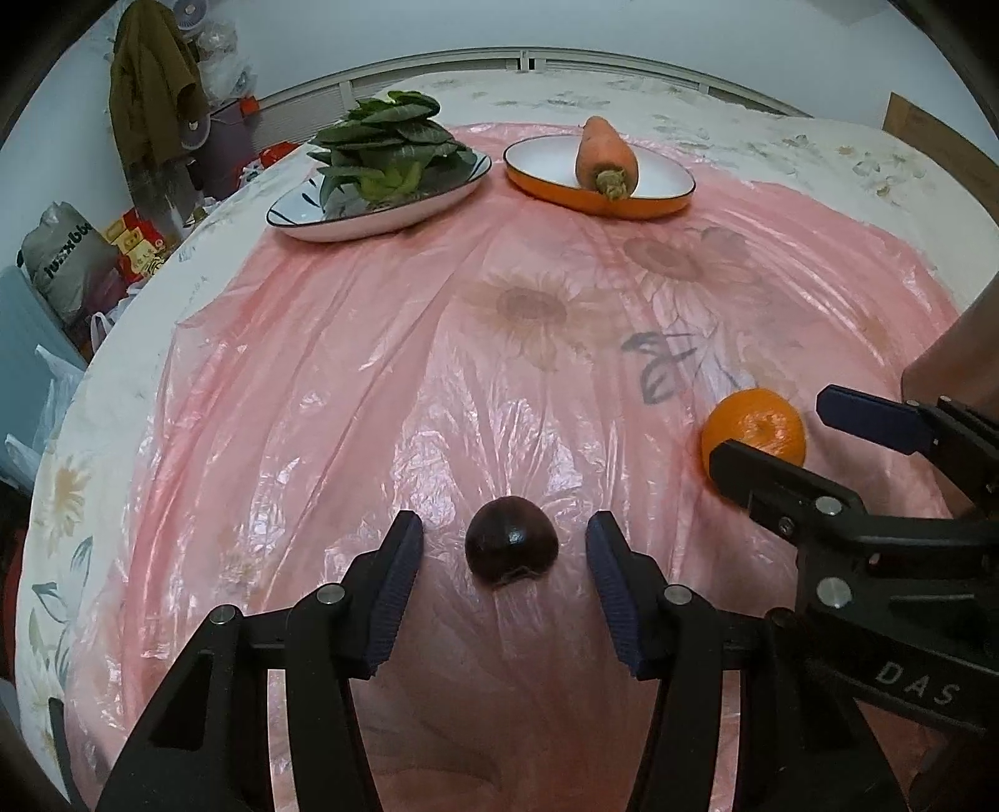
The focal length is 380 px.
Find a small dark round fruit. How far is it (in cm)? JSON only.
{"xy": [511, 550], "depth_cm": 10.5}
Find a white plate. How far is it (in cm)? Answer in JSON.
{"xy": [350, 228], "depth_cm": 21.4}
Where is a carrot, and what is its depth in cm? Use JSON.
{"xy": [604, 153], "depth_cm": 22.1}
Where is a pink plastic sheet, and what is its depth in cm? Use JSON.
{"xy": [500, 375], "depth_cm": 15.0}
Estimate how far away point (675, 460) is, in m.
0.14
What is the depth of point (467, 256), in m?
0.20
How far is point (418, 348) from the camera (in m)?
0.16
